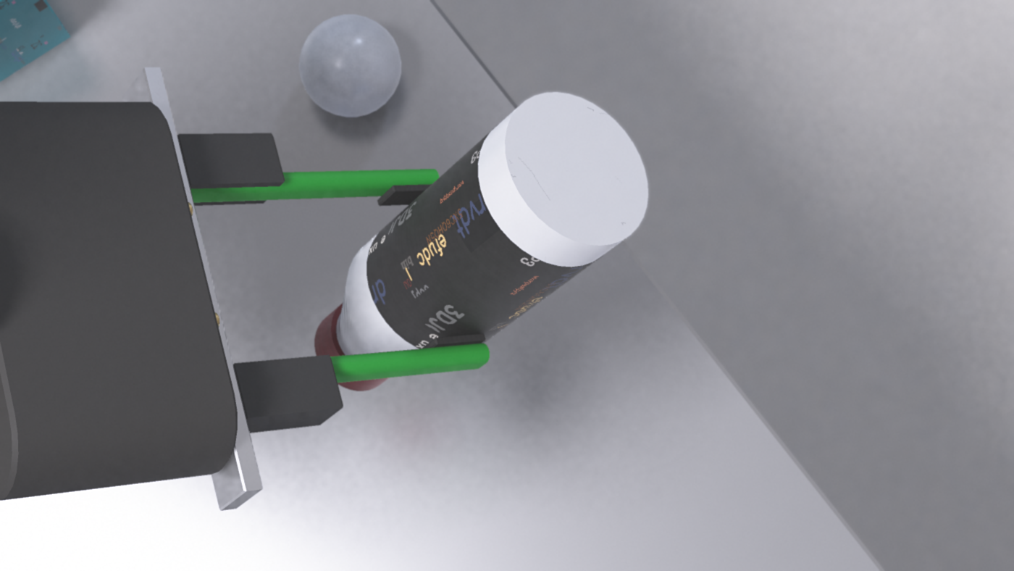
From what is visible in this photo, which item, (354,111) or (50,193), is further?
(354,111)

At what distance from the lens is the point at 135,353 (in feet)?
1.634

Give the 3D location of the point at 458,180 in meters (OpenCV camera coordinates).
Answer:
(-0.014, -0.031, 0.544)

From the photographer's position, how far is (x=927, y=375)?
4.615ft

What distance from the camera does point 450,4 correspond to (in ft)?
4.805

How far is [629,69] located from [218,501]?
3.200ft

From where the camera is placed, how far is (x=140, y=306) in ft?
1.655

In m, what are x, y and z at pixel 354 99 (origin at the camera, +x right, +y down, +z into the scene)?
(-0.063, -0.077, 0.768)

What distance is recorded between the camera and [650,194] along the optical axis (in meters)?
1.435

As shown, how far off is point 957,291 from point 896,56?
191 millimetres

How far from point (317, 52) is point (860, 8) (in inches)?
31.12

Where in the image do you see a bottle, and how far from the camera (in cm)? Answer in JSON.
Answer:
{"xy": [493, 232], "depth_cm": 53.3}

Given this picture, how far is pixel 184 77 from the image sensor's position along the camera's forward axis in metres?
0.805

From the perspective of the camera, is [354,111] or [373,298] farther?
[354,111]

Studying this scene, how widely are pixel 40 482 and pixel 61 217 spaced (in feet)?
0.237

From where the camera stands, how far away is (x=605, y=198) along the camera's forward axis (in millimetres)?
536

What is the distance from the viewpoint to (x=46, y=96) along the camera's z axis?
80.4cm

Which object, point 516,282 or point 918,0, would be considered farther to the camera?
point 918,0
